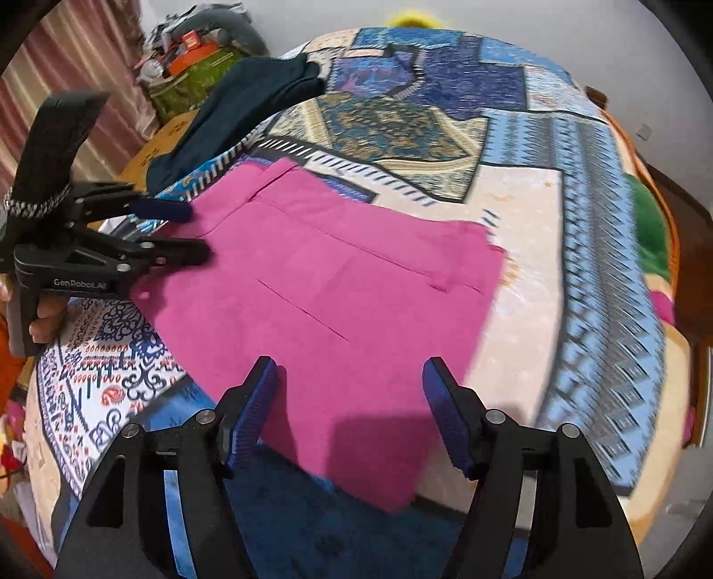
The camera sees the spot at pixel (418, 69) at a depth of 36 cm.
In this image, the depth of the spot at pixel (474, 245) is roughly 15 cm.
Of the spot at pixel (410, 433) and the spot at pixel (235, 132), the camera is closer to the spot at pixel (410, 433).
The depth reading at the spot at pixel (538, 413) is 10 cm.
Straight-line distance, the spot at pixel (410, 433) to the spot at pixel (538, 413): 7 cm.
